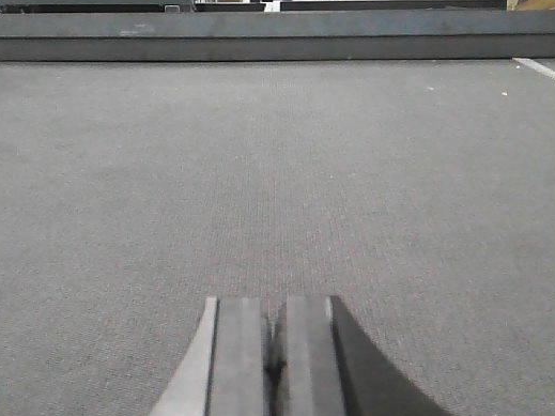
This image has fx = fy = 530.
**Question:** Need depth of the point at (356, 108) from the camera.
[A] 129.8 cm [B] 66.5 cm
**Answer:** [B] 66.5 cm

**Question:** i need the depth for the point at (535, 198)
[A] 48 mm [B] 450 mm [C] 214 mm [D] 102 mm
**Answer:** [B] 450 mm

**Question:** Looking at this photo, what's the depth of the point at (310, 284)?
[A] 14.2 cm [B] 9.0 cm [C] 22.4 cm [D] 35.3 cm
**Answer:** [D] 35.3 cm

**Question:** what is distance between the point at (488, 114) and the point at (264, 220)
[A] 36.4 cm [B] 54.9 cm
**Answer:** [A] 36.4 cm

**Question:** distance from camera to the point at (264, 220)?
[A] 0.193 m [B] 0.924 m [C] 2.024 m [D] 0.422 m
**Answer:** [D] 0.422 m

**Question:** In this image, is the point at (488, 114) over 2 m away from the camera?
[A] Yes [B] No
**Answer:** [B] No

